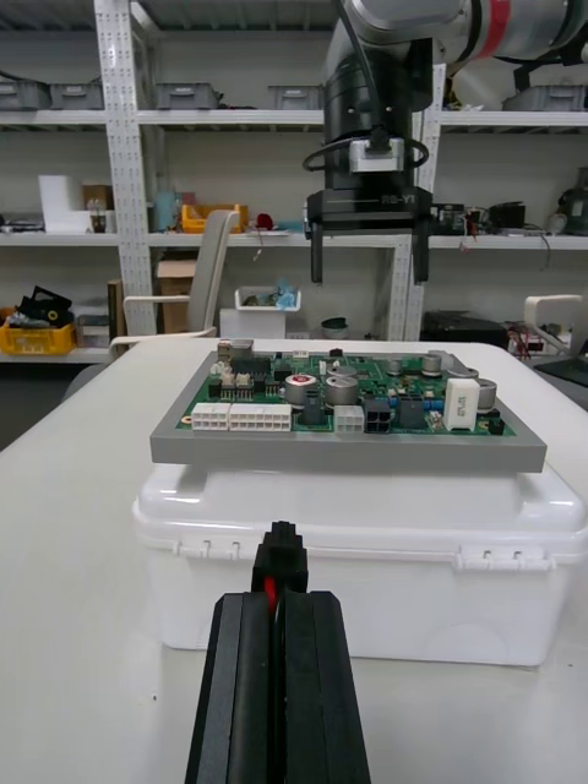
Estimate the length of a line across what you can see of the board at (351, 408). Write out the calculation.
Actual span ≈ 19.3 cm
Endpoints: (172, 404), (512, 412)
Apparent span = √((512 - 172)² + (412 - 404)²) = 340 px
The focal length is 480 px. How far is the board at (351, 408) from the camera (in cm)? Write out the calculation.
Distance from the camera = focal length × actual span / apparent span = 480 × 19.3 / 340 = 27.2 cm
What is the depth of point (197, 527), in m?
0.254
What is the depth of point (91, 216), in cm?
254.3
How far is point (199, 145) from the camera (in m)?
2.765
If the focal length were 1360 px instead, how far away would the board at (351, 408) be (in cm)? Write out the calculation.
Distance from the camera = focal length × actual span / apparent span = 1360 × 19.3 / 340 = 77.2 cm
